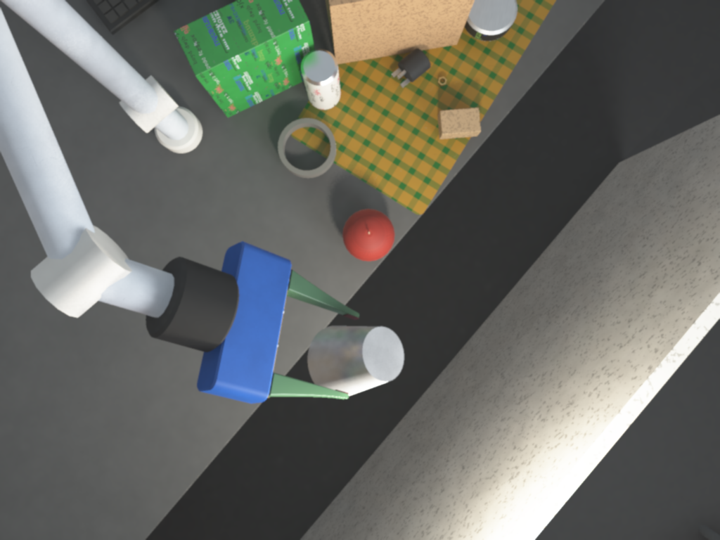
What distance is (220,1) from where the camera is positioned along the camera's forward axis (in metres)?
1.06

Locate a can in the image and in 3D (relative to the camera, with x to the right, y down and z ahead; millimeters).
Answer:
[321,79], at (-55, -272, 924)

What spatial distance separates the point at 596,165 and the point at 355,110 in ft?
3.72

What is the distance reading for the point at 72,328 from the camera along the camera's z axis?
1049 mm

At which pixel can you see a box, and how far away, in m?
(458, 123), 1.023 m

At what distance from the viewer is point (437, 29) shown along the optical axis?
3.226 feet

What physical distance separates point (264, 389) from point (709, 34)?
1.95m

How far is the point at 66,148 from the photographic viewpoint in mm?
1057

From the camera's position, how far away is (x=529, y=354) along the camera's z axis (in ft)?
4.29

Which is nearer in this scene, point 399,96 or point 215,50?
point 215,50

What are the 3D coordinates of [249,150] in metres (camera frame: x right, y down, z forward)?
(-0.180, -0.194, 1.057)

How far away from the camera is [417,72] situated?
3.378ft

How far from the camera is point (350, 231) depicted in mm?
987

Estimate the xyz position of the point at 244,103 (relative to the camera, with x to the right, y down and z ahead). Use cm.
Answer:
(-18.3, -26.4, 102.8)

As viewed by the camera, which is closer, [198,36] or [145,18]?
[198,36]

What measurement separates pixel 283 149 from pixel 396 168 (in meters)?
0.19

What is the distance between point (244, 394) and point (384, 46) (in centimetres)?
64.6

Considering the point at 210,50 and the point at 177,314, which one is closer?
the point at 177,314

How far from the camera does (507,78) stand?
3.476ft
